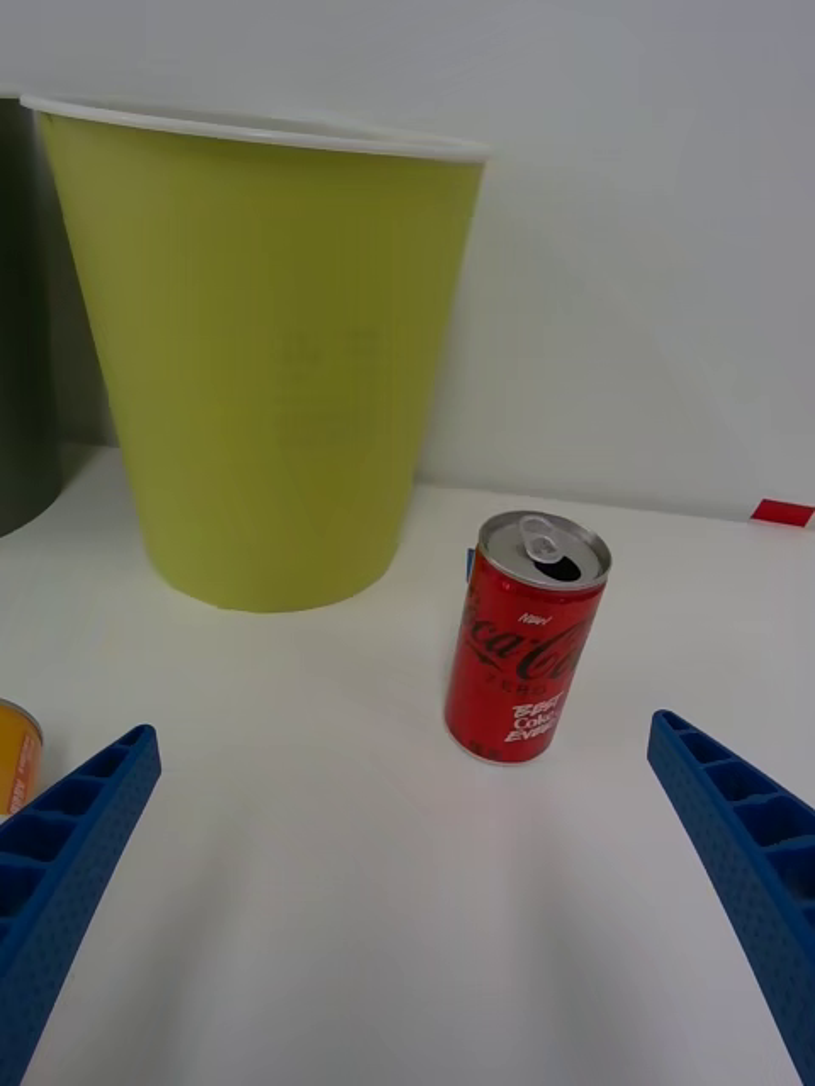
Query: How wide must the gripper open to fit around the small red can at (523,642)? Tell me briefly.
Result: 2.0 inches or so.
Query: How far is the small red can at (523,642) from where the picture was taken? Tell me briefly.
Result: Looks like 10.0 inches.
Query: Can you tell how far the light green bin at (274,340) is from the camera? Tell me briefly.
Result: 10.7 inches.
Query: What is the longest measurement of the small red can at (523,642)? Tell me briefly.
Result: Around 4.4 inches long.
